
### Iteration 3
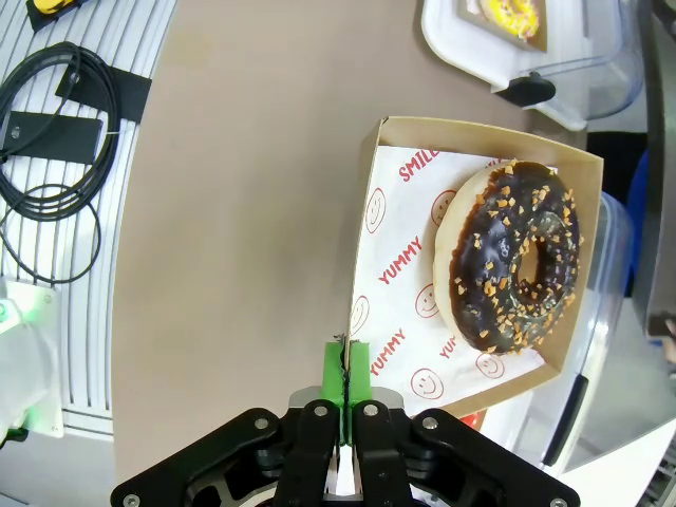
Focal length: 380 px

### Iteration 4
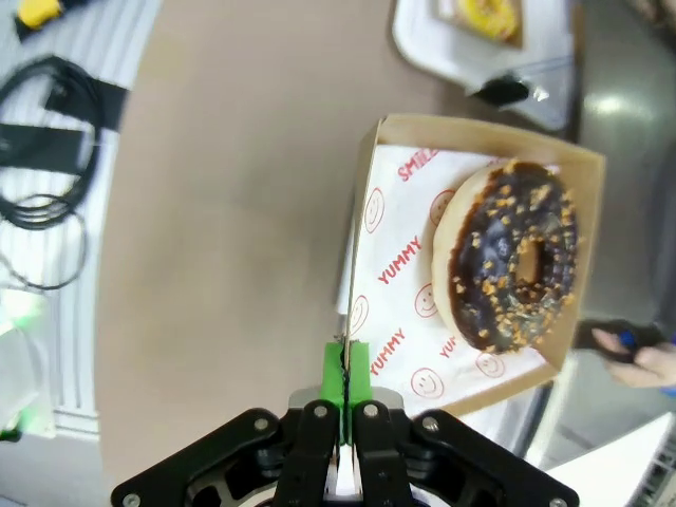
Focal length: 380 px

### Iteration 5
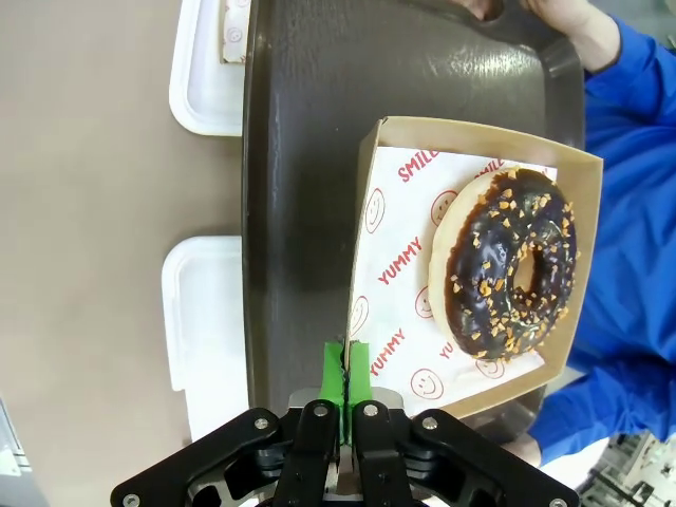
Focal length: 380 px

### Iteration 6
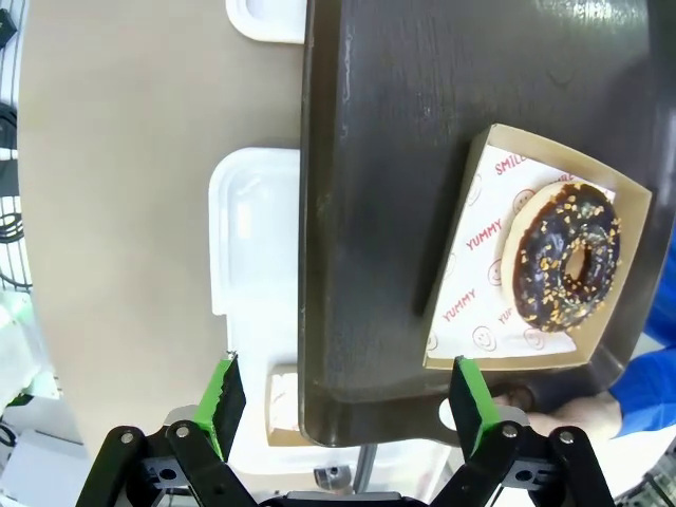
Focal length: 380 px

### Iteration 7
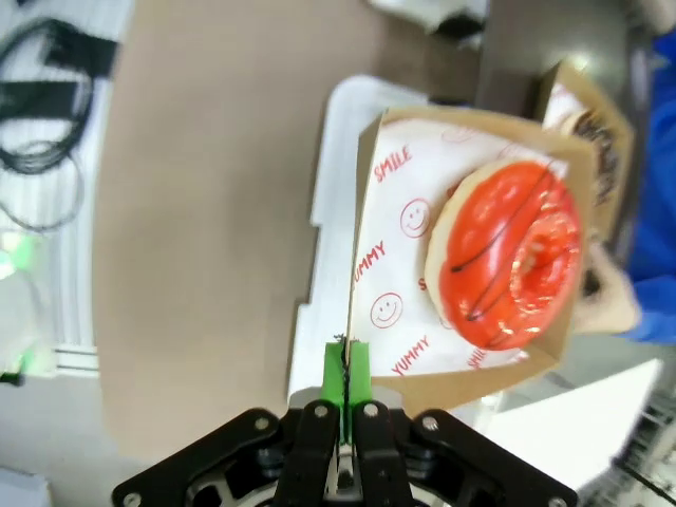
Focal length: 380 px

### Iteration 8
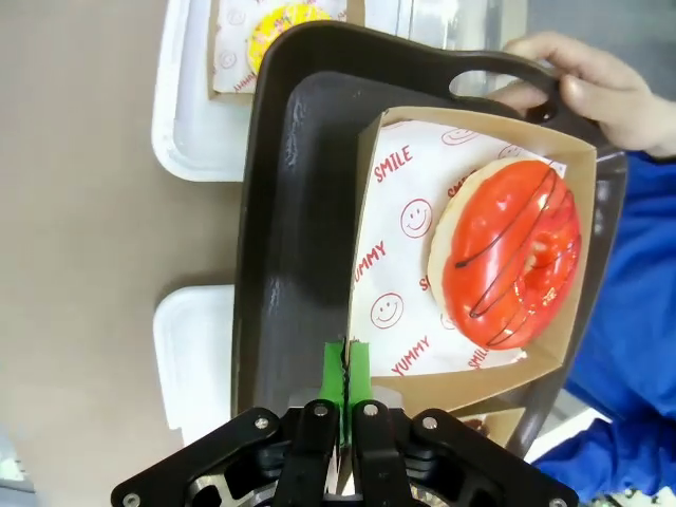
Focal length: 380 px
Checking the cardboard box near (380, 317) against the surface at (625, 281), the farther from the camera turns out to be the surface at (625, 281).
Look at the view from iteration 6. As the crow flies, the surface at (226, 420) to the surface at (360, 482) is 257 millimetres.
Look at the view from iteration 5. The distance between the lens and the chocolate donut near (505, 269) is 146 millimetres.
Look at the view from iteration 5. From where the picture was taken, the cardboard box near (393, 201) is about 151 millimetres away.
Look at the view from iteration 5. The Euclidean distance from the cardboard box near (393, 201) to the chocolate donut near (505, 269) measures 54 millimetres.
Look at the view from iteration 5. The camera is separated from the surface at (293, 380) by 200 millimetres.
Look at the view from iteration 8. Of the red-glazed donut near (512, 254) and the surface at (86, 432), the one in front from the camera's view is the red-glazed donut near (512, 254).
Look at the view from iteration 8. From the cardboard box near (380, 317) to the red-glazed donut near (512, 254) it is 64 millimetres.
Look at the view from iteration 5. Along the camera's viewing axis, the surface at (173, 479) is 73 millimetres out.
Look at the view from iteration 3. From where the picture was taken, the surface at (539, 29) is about 404 millimetres away.
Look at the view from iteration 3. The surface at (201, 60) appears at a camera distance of 315 millimetres.
